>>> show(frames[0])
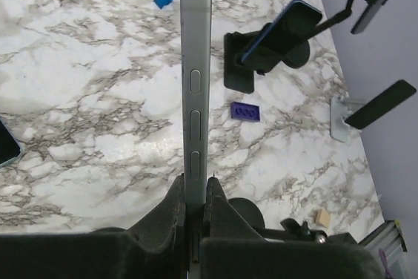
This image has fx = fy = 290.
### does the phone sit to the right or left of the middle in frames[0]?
right

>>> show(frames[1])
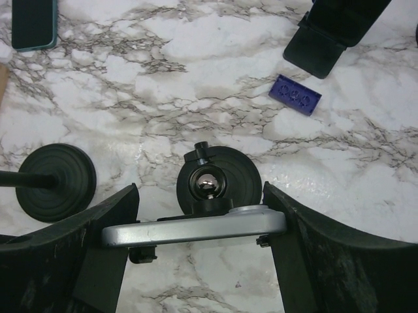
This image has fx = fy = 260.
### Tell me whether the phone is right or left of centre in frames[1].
left

